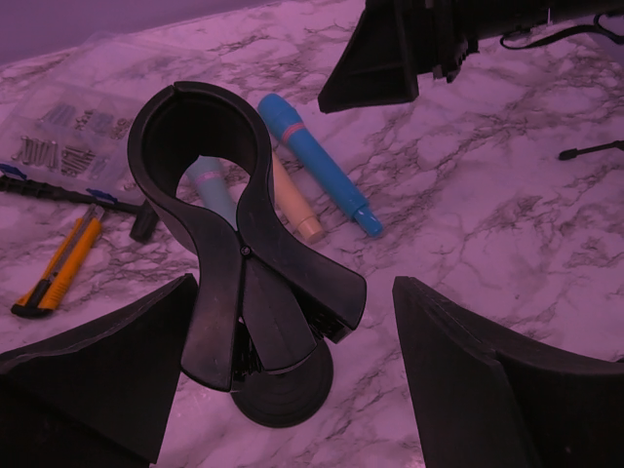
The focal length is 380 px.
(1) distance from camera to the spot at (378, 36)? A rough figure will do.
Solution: roughly 25 cm
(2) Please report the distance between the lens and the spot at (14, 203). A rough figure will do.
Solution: roughly 46 cm
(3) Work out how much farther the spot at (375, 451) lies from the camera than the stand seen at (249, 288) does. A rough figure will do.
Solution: roughly 27 cm
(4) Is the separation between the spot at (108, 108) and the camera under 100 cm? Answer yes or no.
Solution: yes
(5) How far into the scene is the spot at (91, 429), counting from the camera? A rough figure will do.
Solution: roughly 7 cm
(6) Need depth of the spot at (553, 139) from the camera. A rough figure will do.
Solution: roughly 55 cm
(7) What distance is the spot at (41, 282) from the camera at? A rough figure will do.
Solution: roughly 40 cm
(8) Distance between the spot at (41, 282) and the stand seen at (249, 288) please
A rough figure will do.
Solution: roughly 41 cm
